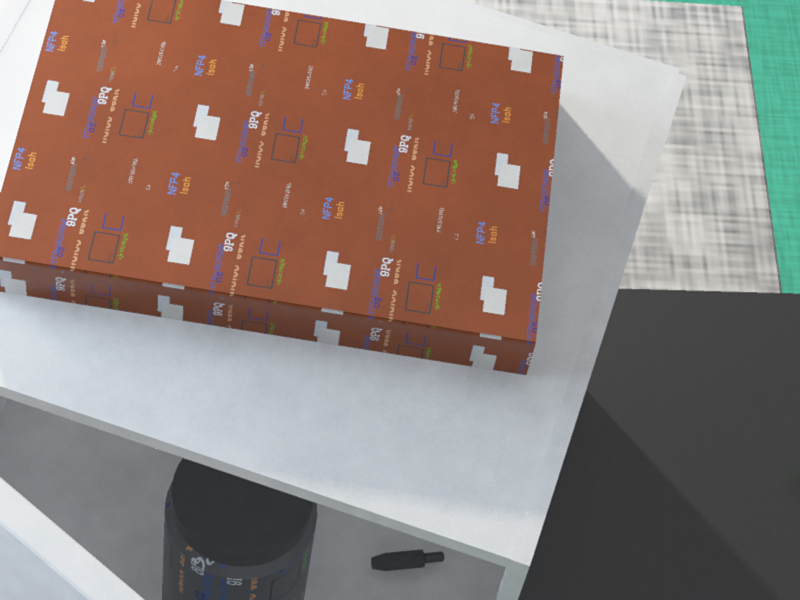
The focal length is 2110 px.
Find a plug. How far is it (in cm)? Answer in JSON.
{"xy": [405, 560], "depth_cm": 108.9}
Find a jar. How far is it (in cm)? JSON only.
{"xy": [234, 538], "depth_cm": 93.1}
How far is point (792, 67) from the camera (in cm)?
232.1
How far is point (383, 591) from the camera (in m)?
1.088
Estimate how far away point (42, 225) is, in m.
0.844
